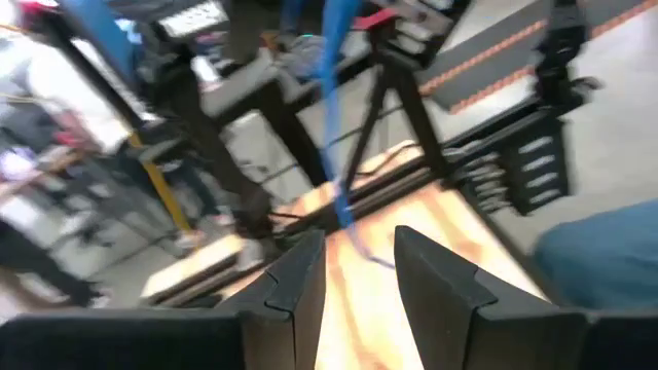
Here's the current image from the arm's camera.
(1) depth of the surface at (392, 345)
Roughly is fine.
Solution: Its depth is about 0.44 metres.
(2) Please compare the surface at (109, 23) and the surface at (364, 339) and say which is nearer to the camera.
Solution: That would be the surface at (364, 339).
(3) How far does the surface at (219, 149) lie from the point of view of this shot? Roughly is fine.
Solution: Maybe 0.54 metres.
(4) Checking: how far is the surface at (108, 40) from my camera right now? Roughly is fine.
Solution: That's 0.76 metres.
(5) Could you check which is nearer to the camera, the surface at (118, 252) or the surface at (569, 168)?
Solution: The surface at (569, 168) sits closer.
(6) Can you measure the surface at (109, 23) to the surface at (392, 345)? Roughly is fine.
Solution: Close to 0.92 metres.
